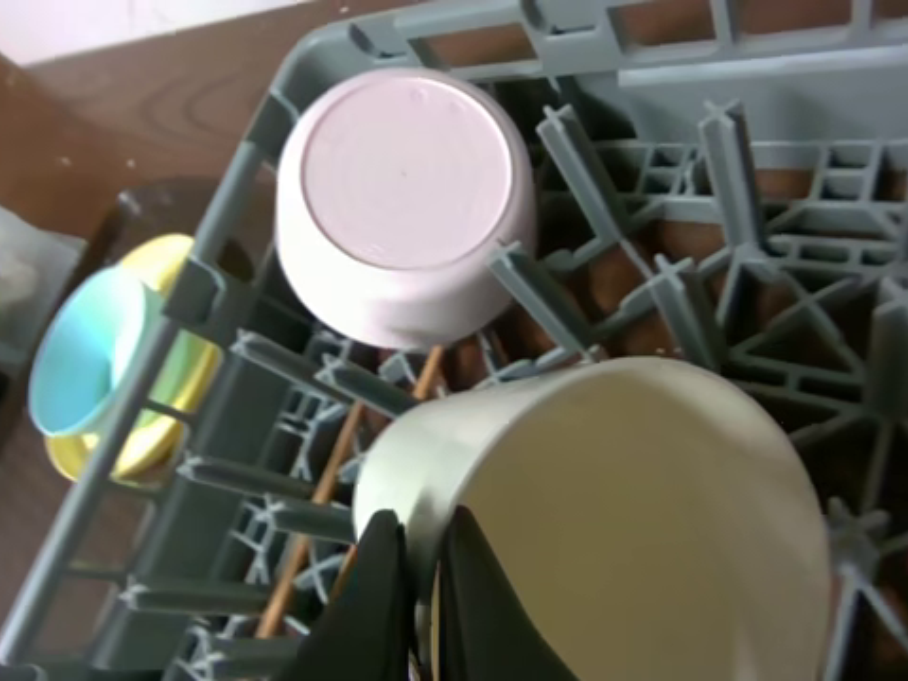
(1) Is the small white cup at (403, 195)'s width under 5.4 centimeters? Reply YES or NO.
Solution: NO
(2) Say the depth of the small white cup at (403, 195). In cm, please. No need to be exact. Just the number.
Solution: 23
